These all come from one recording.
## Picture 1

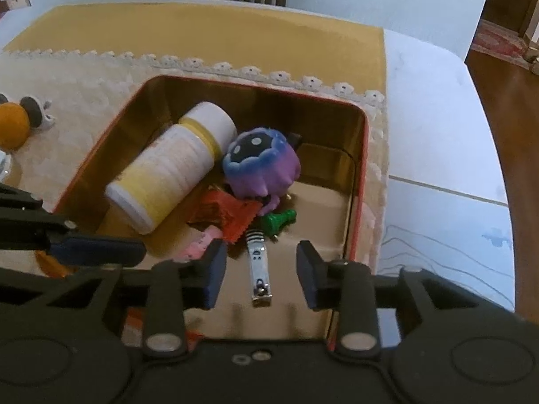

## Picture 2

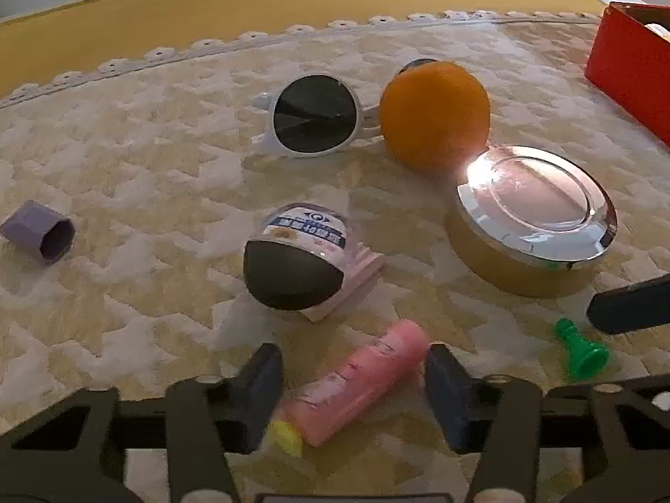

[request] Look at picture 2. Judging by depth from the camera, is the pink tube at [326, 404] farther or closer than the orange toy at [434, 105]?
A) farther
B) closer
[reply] B) closer
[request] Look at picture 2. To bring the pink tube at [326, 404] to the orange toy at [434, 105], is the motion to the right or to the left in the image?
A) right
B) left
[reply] A) right
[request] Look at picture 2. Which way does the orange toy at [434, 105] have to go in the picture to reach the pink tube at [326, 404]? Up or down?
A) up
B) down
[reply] B) down
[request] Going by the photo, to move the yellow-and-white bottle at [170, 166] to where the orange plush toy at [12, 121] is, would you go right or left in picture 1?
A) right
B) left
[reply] B) left
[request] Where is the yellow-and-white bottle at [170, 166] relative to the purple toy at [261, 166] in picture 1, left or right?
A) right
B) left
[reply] B) left
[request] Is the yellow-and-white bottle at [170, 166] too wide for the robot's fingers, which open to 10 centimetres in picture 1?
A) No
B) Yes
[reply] A) No
